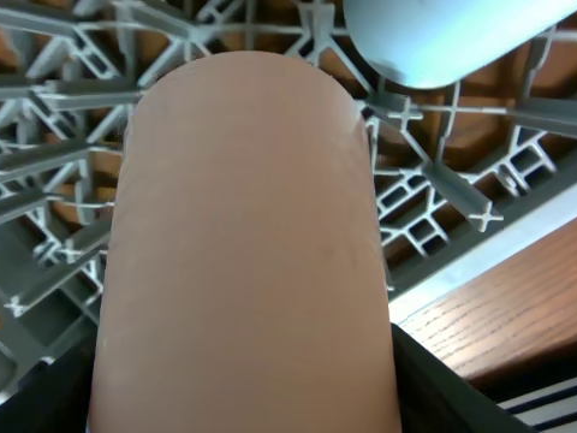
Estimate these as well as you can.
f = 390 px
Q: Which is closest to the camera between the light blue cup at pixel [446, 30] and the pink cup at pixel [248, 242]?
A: That would be the pink cup.
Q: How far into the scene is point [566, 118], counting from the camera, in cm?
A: I'd say 17.8 cm.
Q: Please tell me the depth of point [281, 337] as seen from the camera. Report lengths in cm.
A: Looks like 6.5 cm.
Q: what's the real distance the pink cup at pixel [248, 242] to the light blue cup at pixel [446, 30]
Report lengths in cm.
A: Best guess: 12.4 cm.
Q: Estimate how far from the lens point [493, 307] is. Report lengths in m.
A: Looks like 0.279 m.
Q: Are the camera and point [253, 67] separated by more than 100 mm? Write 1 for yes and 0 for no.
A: 0
